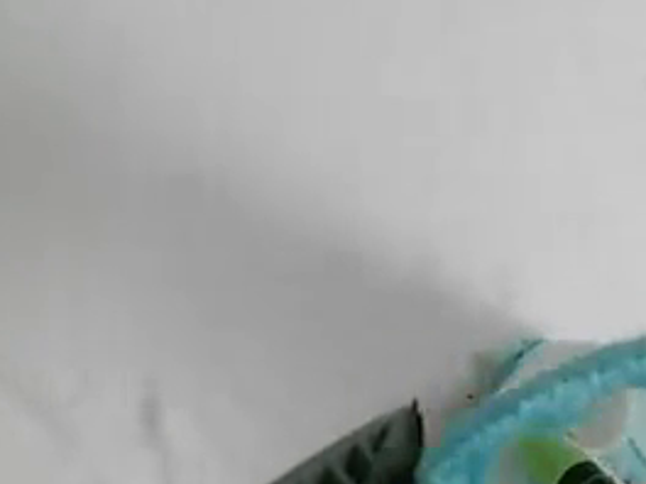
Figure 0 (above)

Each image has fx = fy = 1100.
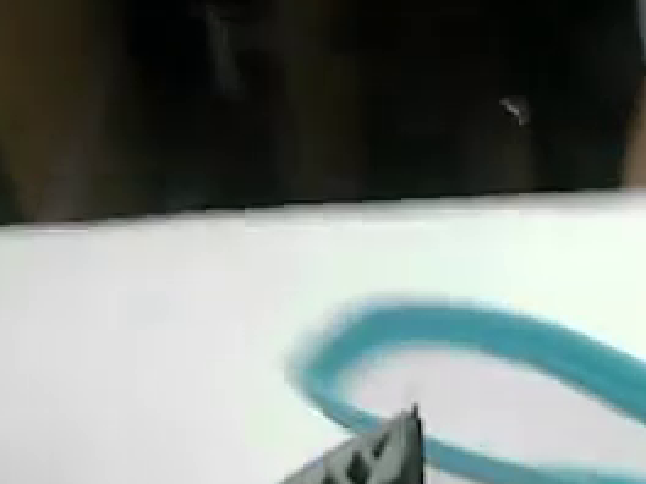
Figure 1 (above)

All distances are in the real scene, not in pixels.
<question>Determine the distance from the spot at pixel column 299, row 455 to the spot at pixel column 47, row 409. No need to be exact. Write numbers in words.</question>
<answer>One hundred thirty-one millimetres</answer>
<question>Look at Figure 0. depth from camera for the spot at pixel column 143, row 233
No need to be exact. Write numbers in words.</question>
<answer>Three hundred thirteen millimetres</answer>
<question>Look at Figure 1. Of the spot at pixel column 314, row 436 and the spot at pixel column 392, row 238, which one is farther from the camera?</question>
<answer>The spot at pixel column 392, row 238</answer>
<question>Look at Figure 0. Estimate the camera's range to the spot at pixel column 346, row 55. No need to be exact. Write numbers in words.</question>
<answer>Three hundred seventeen millimetres</answer>
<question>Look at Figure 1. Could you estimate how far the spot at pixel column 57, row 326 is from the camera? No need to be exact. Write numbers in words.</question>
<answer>Five hundred ninety-nine millimetres</answer>
